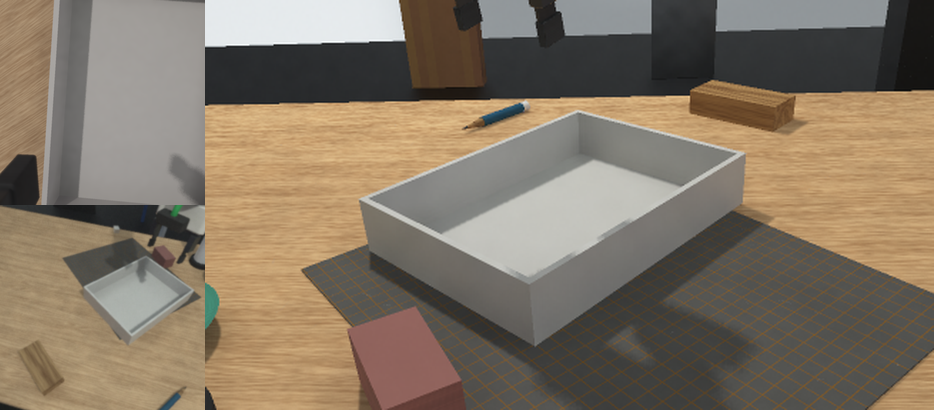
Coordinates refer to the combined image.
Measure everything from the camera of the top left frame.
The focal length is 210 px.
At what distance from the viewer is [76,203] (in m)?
0.276

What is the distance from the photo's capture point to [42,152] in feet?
0.981

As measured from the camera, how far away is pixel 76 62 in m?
0.282

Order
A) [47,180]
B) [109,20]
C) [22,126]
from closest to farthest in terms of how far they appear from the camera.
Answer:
[47,180] < [109,20] < [22,126]

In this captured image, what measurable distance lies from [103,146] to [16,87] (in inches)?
5.79

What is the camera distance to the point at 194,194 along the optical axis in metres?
0.277

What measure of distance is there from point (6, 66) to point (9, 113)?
6.5 centimetres

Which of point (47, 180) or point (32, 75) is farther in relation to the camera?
point (32, 75)

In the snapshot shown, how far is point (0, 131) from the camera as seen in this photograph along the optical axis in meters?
0.303

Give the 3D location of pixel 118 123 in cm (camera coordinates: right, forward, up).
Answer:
(2.2, 28.1, -2.8)

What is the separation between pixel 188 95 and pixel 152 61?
6.7 centimetres

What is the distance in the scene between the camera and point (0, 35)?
295 mm

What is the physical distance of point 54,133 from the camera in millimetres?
251

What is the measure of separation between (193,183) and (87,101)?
0.605 ft

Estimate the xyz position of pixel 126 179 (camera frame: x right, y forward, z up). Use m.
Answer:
(0.033, 0.284, -0.107)

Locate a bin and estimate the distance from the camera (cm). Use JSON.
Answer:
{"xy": [147, 101], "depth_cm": 27.6}

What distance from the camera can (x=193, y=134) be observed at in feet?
0.893
